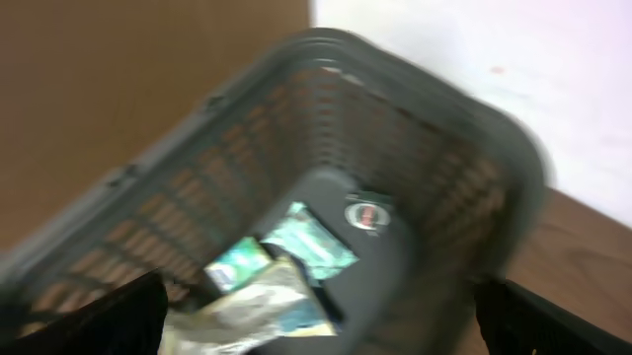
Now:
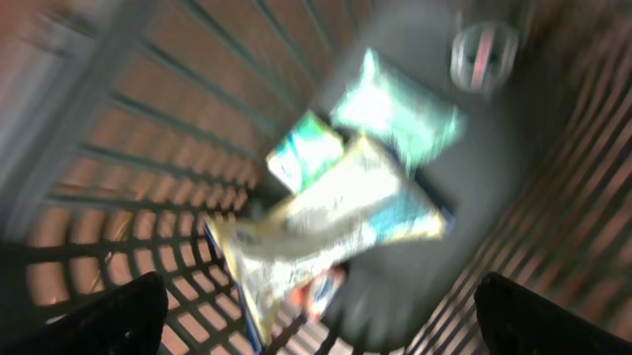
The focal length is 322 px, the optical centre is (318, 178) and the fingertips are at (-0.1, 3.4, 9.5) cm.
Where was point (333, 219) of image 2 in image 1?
[253, 315]
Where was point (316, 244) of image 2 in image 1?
[237, 333]
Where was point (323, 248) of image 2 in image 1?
[242, 337]
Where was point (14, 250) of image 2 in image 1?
[18, 312]
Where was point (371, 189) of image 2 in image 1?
[284, 297]
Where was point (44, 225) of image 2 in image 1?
[46, 295]
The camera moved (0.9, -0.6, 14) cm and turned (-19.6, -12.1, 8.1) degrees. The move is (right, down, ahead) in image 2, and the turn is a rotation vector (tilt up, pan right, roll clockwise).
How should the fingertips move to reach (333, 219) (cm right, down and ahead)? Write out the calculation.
Same point in image 1: (253, 315)
Lens distortion: small, but the point shifts too little to triangulate reliably
Estimated depth ≈ 31.3 cm
Right of the camera = (x - centre x) · depth / focal length = (333 - 318) · 31.3 / 322 = 1.5 cm
Down from the camera = (y - centre y) · depth / focal length = (219 - 178) · 31.3 / 322 = 4.0 cm
From the fingertips = (right, down, depth) - fingertips = (1.5, 4.0, 31.3) - (-0.1, 3.4, 9.5) = (1.6, 0.6, 21.8) cm
Would the fingertips close on that exact spot? no
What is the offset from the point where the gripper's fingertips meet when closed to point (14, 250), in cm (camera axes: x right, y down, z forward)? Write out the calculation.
Same point in image 1: (18, 312)
Lens distortion: small
Without the rotation = (18, 312) rotated by (19.6, 12.1, -8.1) degrees = (153, 213)
Disparity in x = 153 - 14 = 139 px
Pixels from centre = 153 - 318 = -165 px
Depth = (focal length · move right - pixels from centre · move ahead) / disparity = (322 · 0.9 - (-165) · 14) / 139 = (289.8 - (-2310)) / 139 = 2599.8 / 139 = 18.7 cm
Right of the camera ≈ -17.9 cm
Down from the camera ≈ 4.3 cm
From the fingertips = (right, down, depth) - fingertips = (-17.9, 4.3, 18.7) - (-0.1, 3.4, 9.5) = (-17.8, 0.9, 9.2) cm
Would the fingertips close on that exact spot? no
